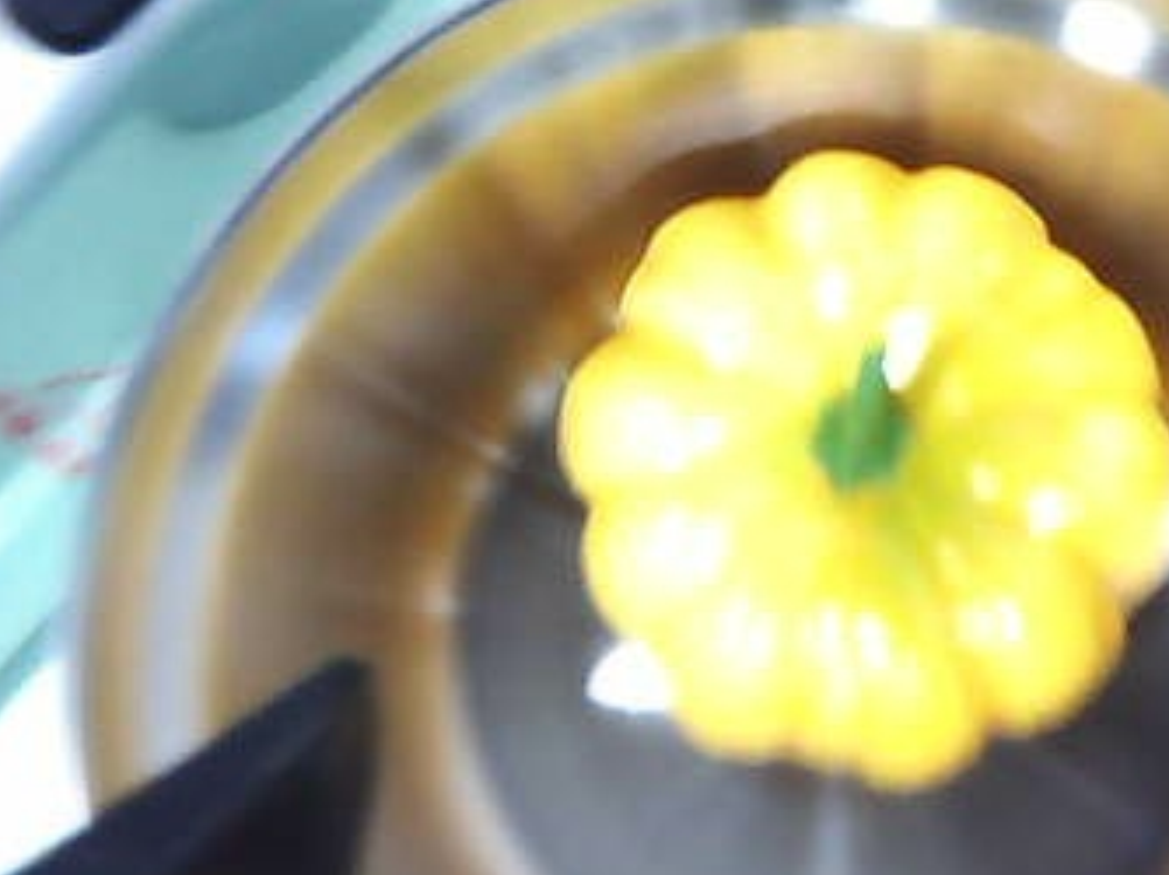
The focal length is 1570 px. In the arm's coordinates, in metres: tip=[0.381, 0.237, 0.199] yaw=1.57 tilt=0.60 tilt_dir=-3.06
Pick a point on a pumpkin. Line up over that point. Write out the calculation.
Pumpkin: at (876, 460)
Spot straight below the gripper: (809, 702)
Error right in the image ≈ 0.008 m
Error up in the image ≈ 0.028 m
Image right, in the arm's axes = (cos(yaw), sin(yaw)) = (cos(1.57), sin(1.57)) = (0.001, 1.000)
Image up, in the arm's axes = (-sin(yaw), cos(yaw)) = (-1.000, 0.001)
Move = error right * image right + error up * image up = 0.008 * (0.001, 1.000) + 0.028 * (-1.000, 0.001) = (-0.028, 0.008) m
Goal = tip + move = (0.381, 0.237) + (-0.028, 0.008) = (0.353, 0.245) m
Length of the move = sqrt((-0.028)^2 + 0.008^2) = 0.029 m
Lined up before the move (within 0.02 m)? 0.029 >= 0.02, so no
